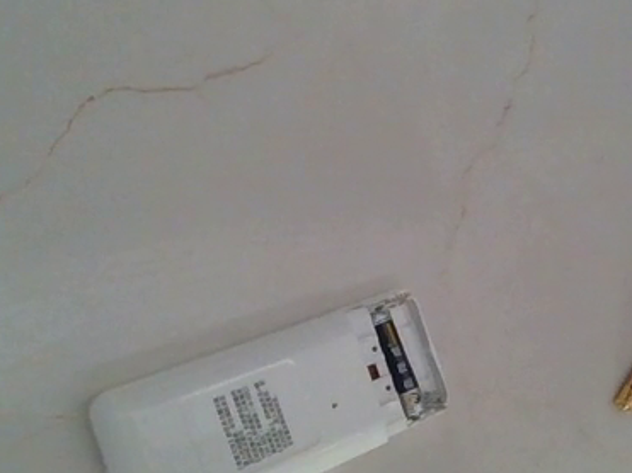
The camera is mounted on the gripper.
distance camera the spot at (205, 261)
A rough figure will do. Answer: 25 centimetres.
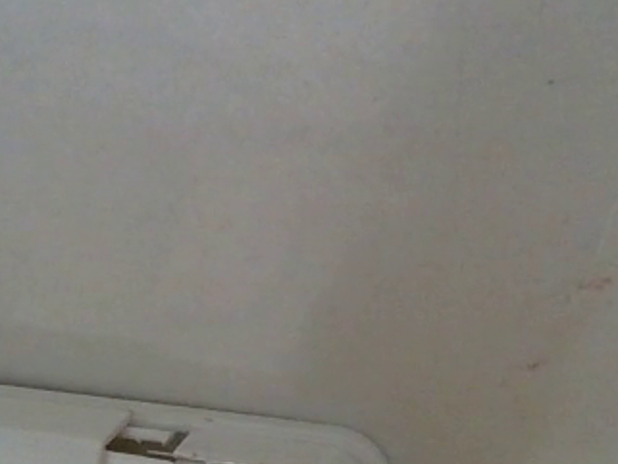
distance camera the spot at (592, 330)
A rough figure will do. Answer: 9 centimetres.
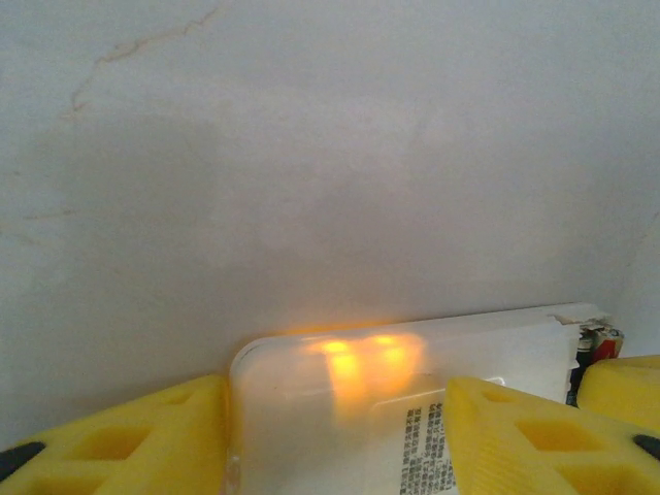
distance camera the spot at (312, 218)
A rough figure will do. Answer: 9 centimetres.
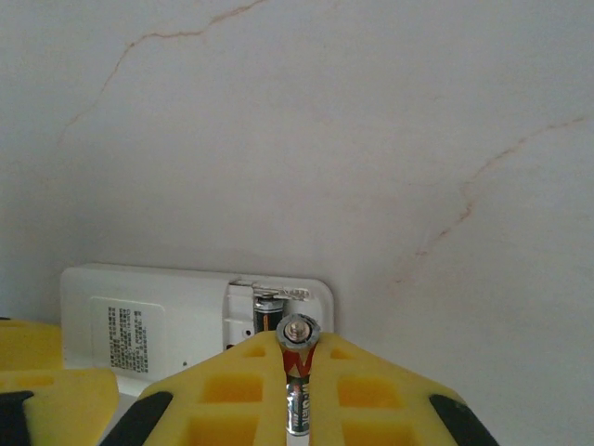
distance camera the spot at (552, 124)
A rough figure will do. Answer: 10 centimetres.
